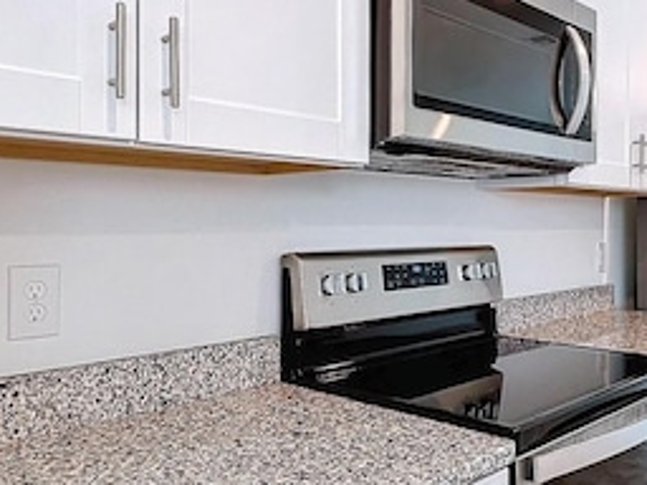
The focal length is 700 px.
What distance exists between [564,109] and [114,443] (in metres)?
1.22

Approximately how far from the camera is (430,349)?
70.1 inches

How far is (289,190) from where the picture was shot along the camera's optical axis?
5.14 feet

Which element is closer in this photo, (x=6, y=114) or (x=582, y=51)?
(x=6, y=114)

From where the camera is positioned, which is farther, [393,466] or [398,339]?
[398,339]

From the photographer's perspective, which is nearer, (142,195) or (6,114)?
(6,114)

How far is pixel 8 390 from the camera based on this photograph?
1187mm

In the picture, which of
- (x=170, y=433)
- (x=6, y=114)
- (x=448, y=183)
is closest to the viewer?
(x=6, y=114)

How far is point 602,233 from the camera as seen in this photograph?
2.59 m

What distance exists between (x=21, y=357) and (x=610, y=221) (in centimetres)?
218

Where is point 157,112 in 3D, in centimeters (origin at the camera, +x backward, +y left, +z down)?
(-102, 22, -18)

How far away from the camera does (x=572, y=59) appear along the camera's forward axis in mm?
1655

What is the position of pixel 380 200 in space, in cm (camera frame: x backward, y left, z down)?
(-176, -16, -11)

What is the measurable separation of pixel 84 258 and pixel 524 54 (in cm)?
101

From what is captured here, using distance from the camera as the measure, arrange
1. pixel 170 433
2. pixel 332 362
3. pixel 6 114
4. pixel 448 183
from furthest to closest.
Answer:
pixel 448 183
pixel 332 362
pixel 170 433
pixel 6 114

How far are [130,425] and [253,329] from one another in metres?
0.34

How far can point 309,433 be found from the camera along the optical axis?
1.18m

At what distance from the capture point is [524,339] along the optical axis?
197 cm

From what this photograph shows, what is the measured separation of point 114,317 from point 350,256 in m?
0.54

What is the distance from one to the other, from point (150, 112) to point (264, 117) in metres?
0.19

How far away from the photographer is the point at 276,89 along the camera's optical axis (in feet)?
3.78

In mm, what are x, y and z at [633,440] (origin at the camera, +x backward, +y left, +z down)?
(-1348, -632, 401)

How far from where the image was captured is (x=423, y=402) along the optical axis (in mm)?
1288
